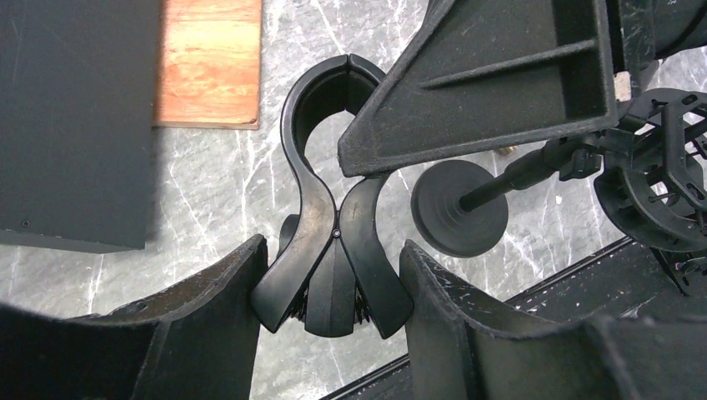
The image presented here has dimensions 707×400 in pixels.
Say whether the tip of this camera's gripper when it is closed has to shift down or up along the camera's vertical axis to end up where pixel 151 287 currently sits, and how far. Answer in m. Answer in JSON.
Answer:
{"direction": "down", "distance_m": 0.061}

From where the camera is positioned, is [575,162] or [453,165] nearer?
[575,162]

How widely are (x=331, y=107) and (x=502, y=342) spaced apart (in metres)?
0.12

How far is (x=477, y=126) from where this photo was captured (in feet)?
0.36

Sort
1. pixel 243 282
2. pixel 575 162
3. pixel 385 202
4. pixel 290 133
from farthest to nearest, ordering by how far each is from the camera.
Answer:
pixel 385 202 > pixel 575 162 > pixel 290 133 > pixel 243 282

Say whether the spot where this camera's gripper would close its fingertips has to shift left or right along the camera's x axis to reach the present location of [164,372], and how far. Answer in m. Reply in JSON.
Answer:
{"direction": "left", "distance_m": 0.025}

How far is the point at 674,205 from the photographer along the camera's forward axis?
0.21 m

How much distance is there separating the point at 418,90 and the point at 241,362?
0.10 meters

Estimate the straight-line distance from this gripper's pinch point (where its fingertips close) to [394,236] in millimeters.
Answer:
239

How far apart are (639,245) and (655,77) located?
0.26 meters

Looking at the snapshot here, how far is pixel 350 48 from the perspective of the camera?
17.20 inches

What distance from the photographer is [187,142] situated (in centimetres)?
37.1

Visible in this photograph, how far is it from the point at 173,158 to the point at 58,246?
0.13 metres

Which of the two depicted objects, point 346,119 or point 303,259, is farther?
point 346,119

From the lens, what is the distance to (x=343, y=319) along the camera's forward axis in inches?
4.42

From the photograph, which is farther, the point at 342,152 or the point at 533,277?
the point at 533,277

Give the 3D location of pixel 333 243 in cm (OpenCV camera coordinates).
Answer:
(-0.6, 1.3, 11.7)

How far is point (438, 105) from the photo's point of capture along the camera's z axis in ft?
0.37

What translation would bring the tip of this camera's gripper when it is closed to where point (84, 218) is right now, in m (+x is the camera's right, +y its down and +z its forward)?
(-0.187, -0.006, 0.107)

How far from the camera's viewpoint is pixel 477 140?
0.11 m

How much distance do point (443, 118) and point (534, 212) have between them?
0.36 meters

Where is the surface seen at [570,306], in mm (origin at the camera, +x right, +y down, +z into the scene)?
(241, 115, 394)

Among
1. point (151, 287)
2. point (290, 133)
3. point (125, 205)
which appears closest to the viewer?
point (290, 133)

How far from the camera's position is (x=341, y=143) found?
11.5 centimetres

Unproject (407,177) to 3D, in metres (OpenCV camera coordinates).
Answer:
(0.061, -0.027, 0.403)

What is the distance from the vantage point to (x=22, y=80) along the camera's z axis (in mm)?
226

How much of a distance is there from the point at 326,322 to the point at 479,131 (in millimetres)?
76
